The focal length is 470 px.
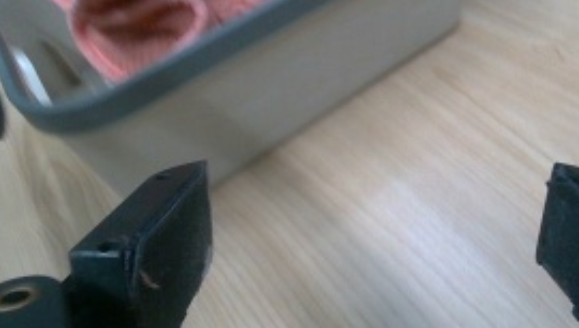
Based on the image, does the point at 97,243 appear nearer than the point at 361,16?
Yes

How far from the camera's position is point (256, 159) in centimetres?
27.1

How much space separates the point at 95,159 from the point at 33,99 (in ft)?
0.12

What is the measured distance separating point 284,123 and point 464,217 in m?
0.11

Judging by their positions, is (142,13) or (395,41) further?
(395,41)

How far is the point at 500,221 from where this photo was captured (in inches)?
8.22

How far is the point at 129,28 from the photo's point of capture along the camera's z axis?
0.776ft

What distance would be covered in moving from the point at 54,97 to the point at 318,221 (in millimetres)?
214

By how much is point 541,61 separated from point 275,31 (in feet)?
0.55

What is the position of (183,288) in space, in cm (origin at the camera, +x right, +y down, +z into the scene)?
(-1.8, 2.2, 8.3)

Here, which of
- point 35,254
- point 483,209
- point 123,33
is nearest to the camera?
point 483,209

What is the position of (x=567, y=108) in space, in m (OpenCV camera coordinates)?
(0.151, -0.030, 0.241)

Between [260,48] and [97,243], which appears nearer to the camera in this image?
[97,243]

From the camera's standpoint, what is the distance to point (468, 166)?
0.764 feet

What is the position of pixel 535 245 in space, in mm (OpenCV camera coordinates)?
(110, 36, 198)

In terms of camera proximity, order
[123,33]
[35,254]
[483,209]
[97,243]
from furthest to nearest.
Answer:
1. [35,254]
2. [123,33]
3. [483,209]
4. [97,243]

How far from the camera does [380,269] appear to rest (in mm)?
209

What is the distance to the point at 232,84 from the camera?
0.22 meters

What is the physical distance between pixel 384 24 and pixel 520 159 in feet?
0.34

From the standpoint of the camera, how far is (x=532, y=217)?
207mm

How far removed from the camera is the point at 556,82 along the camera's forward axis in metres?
0.26

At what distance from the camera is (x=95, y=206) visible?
0.910 feet

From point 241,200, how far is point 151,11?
0.341 feet
